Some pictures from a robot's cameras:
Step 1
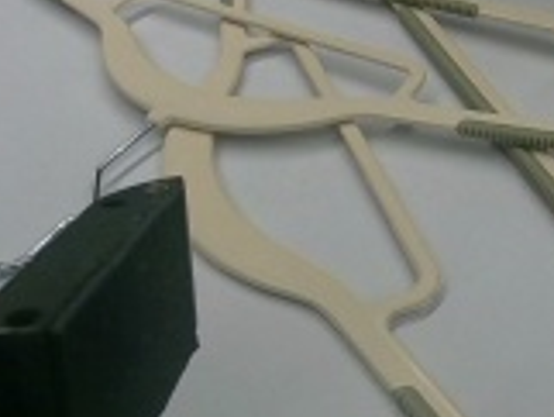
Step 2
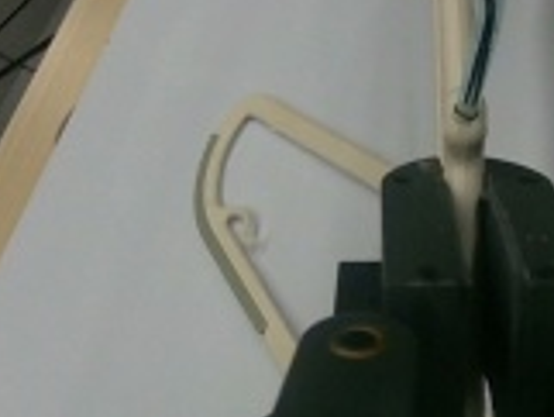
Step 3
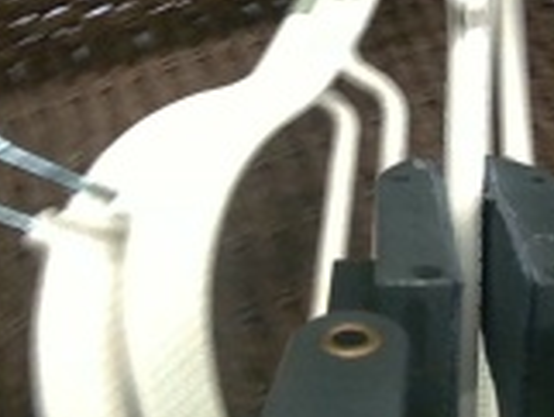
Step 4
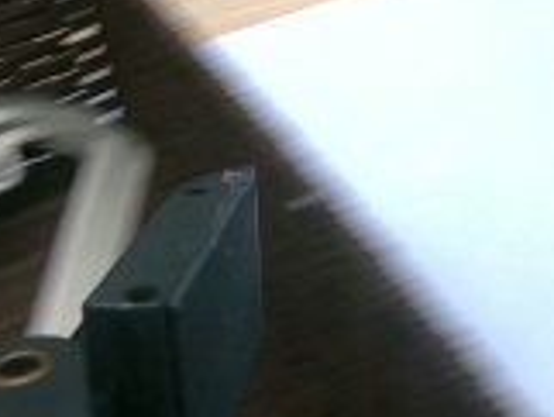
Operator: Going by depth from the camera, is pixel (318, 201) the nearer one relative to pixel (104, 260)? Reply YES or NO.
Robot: YES.
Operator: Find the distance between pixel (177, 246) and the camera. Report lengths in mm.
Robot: 85
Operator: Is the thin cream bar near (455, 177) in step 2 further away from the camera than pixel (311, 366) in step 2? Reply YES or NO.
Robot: YES.
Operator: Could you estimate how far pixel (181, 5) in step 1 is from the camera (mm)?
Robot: 362
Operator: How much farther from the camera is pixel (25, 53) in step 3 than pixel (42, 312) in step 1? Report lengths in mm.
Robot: 215
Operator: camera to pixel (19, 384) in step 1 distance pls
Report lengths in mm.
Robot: 72
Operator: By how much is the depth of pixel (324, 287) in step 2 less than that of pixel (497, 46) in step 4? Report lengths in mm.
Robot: 127
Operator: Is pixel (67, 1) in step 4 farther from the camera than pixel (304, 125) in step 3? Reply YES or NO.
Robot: YES.
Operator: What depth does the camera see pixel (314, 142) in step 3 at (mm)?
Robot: 273
